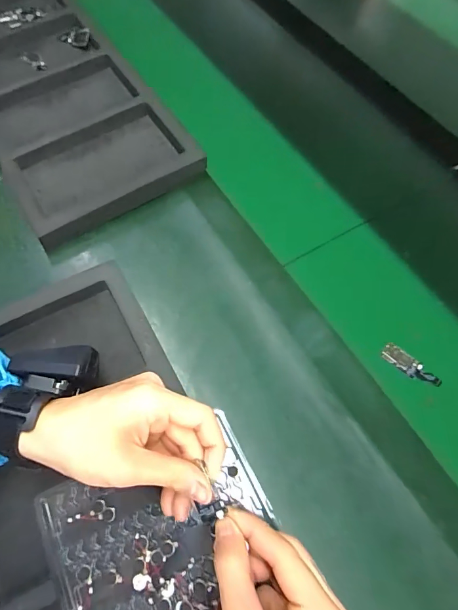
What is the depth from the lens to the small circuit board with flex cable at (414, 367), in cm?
38.1
